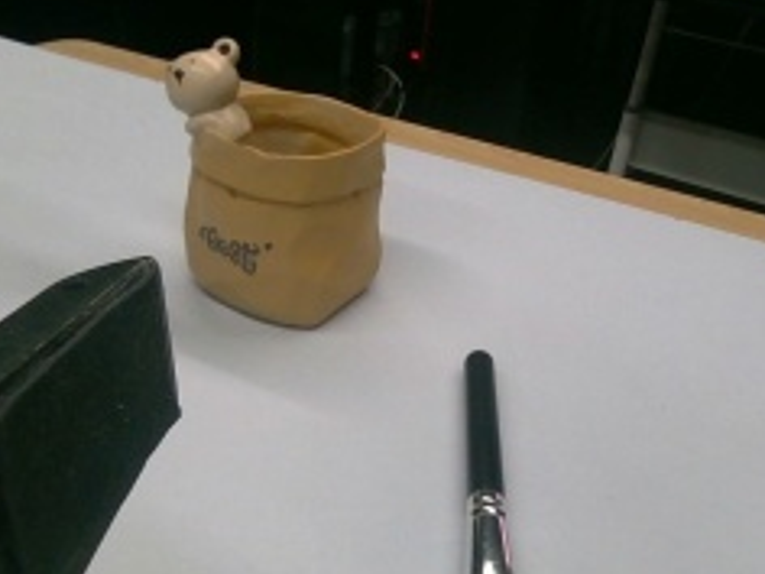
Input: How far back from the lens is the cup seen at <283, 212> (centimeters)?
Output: 26.3
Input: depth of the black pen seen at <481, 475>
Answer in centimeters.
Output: 21.9
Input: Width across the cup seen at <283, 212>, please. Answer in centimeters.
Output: 7.5
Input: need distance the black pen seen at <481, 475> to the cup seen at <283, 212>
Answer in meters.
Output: 0.120
